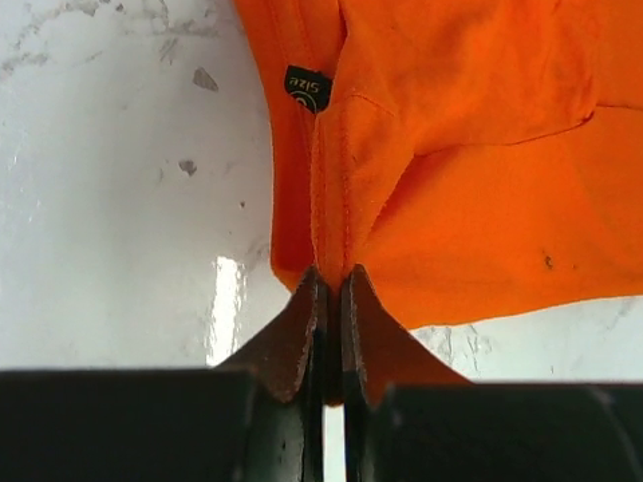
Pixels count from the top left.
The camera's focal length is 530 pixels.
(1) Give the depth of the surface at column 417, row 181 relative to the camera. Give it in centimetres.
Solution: Its depth is about 23.8 cm.
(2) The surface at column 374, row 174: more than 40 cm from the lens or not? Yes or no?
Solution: no
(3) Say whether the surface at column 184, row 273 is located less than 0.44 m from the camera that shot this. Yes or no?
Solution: yes
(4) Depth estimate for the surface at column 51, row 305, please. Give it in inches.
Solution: Somewhere near 7.6 in.
